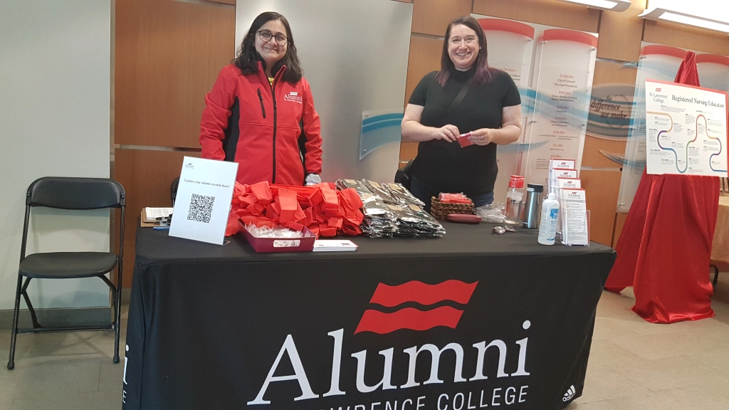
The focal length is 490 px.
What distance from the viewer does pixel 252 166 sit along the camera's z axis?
98.7 inches

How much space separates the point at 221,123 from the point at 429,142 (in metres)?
1.08

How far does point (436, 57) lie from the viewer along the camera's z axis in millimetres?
3555

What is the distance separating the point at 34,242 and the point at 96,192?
428 mm

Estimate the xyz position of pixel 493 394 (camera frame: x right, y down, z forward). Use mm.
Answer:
(479, 707, 1812)

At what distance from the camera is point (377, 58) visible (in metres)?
3.43

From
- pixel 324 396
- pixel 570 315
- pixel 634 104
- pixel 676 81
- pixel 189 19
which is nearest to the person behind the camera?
pixel 324 396

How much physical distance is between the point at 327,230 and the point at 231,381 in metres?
0.57

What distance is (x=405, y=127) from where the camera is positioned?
8.43 ft

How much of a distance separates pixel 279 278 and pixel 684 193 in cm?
319

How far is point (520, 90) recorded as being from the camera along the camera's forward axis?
385cm

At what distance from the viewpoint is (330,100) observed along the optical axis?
3.39 m

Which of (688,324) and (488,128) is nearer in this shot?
(488,128)

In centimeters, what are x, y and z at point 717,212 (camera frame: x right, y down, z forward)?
(260, 6, 358)

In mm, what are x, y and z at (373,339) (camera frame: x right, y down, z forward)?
(30, 445, 1611)

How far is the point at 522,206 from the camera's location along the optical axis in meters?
2.21

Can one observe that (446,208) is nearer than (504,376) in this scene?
No

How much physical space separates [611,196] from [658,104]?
1.18 metres

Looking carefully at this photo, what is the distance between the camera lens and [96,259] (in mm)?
2361

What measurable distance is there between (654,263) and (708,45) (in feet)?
7.78

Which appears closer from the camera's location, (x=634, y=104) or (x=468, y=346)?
(x=468, y=346)

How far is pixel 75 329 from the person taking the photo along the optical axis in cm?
246

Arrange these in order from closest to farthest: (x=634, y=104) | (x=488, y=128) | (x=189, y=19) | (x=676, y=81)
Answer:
1. (x=488, y=128)
2. (x=189, y=19)
3. (x=676, y=81)
4. (x=634, y=104)
